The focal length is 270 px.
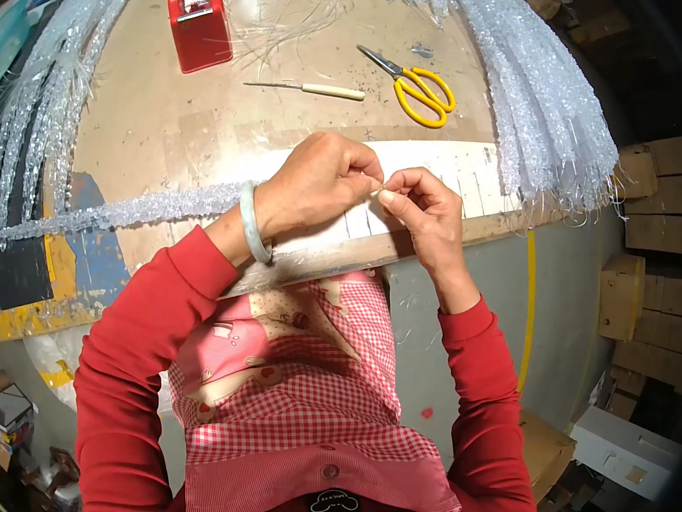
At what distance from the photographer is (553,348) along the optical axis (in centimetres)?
156.3

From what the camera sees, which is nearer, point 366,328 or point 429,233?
point 429,233

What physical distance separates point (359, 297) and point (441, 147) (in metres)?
0.328

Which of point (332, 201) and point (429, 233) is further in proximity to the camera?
point (429, 233)

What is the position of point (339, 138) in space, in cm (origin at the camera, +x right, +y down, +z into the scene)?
(0.0, -9.6, 20.5)

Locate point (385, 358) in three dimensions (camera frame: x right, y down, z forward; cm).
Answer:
(8.3, 18.3, 45.7)

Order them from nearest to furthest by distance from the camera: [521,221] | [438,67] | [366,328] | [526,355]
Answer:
[438,67] < [521,221] < [366,328] < [526,355]

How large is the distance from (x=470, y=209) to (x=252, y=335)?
360mm

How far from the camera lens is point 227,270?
200 mm

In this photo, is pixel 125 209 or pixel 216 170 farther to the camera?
pixel 216 170

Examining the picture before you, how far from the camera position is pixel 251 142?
0.278m

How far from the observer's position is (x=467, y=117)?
357 millimetres

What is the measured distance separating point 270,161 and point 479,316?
29.7cm

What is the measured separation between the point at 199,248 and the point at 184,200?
0.279 ft

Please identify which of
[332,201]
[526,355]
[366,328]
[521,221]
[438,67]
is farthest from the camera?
[526,355]

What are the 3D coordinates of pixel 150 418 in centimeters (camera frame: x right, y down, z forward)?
(-15.7, 13.9, 15.3)

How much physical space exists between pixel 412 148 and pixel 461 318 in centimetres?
22.2

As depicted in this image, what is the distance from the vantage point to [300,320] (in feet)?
1.460

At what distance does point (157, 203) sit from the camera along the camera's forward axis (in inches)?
8.79

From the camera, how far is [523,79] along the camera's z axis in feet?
1.035

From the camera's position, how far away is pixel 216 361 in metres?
0.350

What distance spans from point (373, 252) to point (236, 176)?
18.0 centimetres

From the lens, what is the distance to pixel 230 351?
0.351 metres
